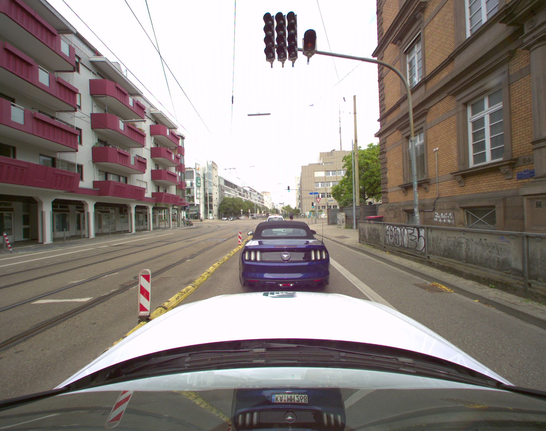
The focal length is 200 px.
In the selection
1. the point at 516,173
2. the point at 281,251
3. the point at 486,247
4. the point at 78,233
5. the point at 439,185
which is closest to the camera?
the point at 281,251

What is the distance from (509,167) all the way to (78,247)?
65.4 feet

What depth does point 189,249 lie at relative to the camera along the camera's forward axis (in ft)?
31.7

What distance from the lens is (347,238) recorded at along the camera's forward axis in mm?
11405

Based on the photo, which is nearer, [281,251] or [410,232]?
[281,251]

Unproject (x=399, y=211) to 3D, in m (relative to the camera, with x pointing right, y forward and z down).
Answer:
(6.37, 10.61, -0.15)

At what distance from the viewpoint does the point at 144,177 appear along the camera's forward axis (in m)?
23.8

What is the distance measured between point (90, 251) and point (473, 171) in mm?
16650

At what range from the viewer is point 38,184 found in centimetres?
1179

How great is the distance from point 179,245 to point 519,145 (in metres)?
13.6

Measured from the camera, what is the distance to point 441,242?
4942 millimetres

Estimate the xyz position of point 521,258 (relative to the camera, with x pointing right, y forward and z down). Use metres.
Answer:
(4.04, 3.38, 0.73)

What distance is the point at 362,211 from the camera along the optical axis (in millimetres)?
14790

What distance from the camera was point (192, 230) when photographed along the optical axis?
75.6ft

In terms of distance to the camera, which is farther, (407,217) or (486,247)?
(407,217)

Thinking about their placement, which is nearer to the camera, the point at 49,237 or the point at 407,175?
the point at 407,175

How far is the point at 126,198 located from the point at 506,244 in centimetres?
2479

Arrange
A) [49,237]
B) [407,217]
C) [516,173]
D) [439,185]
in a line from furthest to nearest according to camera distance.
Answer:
[49,237], [407,217], [439,185], [516,173]

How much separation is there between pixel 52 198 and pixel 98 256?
9667mm

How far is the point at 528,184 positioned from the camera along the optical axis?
506 centimetres

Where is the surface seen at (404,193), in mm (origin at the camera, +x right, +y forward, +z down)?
(6469, 10319, -1055)

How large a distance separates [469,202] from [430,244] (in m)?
3.08

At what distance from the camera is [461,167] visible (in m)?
7.28
